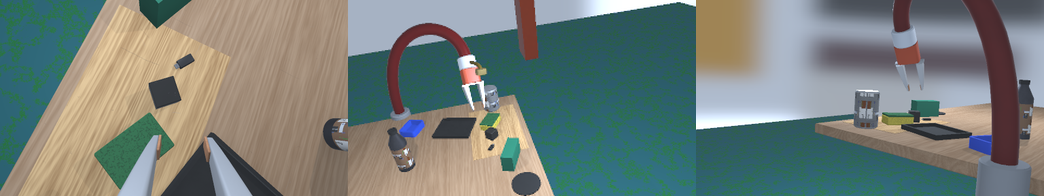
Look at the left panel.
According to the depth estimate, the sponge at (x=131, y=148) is 21.7 cm from the camera.
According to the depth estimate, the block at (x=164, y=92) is 22.8 cm from the camera.
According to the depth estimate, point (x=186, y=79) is 27.5 cm from the camera.
